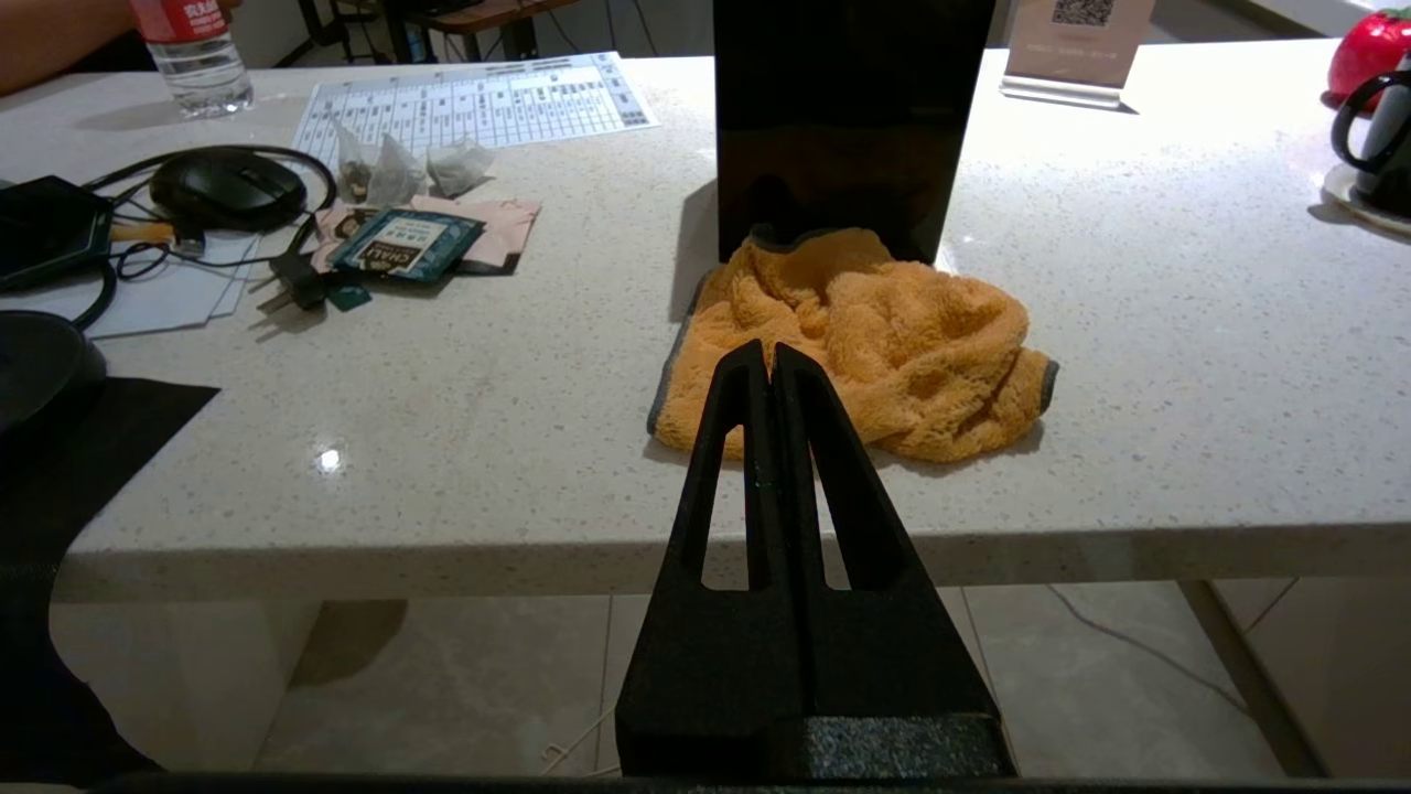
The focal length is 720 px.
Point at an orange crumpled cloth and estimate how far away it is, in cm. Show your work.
Position in the image: (871, 335)
Edges: (678, 335), (1040, 352)
Size in the image = √((1040 − 678)² + (352 − 335)²) = 362 px
Actual size ≈ 17.7 cm
Distance = focal length × actual size / size in the image = 720 × 17.7 / 362 = 35.2 cm
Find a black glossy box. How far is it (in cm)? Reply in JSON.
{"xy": [849, 122], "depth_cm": 38.0}
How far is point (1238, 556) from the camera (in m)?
0.298
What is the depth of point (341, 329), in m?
0.396
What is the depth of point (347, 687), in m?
1.092
